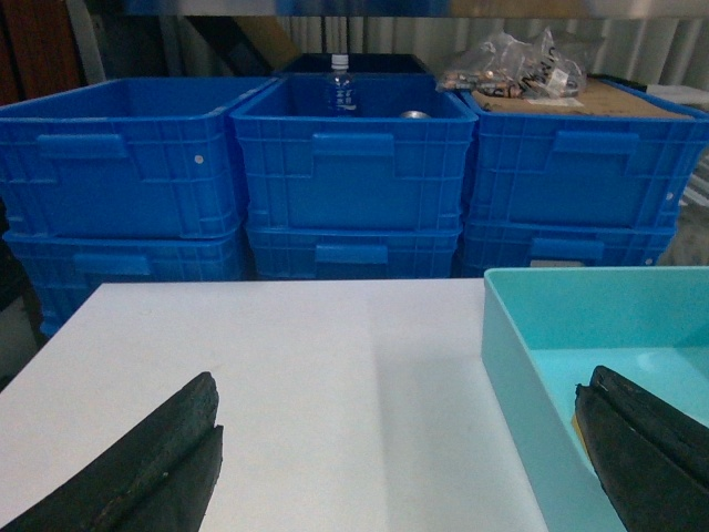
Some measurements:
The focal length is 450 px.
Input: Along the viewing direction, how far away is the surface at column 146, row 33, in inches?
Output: 41.6
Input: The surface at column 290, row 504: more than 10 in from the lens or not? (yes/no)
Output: Yes.
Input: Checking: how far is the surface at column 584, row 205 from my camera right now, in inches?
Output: 25.2
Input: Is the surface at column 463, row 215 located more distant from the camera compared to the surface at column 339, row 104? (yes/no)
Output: No.
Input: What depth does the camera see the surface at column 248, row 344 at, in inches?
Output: 19.6
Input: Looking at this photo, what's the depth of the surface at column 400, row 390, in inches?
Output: 17.2
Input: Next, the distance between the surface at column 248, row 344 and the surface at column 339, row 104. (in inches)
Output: 20.7
